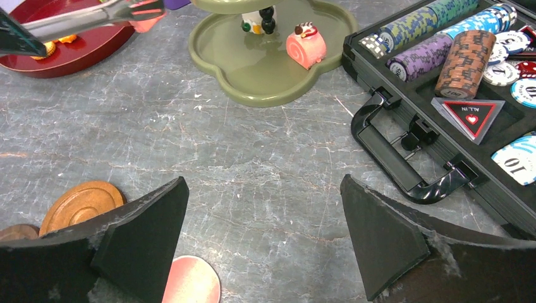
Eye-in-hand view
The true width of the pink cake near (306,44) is 58 mm.
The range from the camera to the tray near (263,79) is 418 mm.
